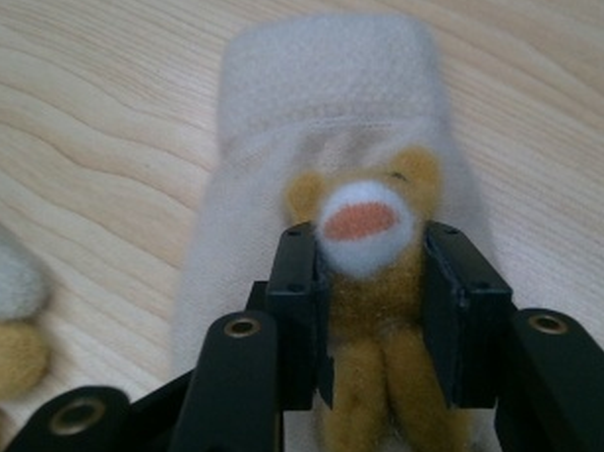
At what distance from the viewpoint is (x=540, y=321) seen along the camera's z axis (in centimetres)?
6.7

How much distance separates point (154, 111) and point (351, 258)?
111mm

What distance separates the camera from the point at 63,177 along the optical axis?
149mm

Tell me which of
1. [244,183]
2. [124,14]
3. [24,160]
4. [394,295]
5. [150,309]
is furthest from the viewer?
[124,14]

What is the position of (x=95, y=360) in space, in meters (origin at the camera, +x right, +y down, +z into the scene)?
(-0.058, 0.038, 0.124)

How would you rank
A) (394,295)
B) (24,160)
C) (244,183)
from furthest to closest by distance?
1. (24,160)
2. (244,183)
3. (394,295)

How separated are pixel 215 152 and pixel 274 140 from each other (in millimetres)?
49

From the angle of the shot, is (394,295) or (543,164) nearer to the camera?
(394,295)

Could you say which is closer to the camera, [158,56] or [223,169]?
[223,169]

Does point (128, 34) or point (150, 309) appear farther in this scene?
point (128, 34)

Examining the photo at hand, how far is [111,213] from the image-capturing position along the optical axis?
142 mm

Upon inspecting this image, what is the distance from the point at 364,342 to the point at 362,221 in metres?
0.025

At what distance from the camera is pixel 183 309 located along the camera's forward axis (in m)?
0.105

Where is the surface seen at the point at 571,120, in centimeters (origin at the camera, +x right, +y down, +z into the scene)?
(9.4, -3.7, 14.2)

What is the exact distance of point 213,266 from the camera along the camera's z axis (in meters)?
0.100

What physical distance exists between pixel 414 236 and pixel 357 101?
0.137ft

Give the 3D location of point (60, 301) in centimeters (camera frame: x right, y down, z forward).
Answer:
(-7.2, 2.3, 13.2)

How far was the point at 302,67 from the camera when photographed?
4.47 inches

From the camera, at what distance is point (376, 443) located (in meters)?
0.080

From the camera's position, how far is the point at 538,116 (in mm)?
144

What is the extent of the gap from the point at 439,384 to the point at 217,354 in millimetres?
42

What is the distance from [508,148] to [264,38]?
8.7cm

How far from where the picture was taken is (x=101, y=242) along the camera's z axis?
13.8 centimetres
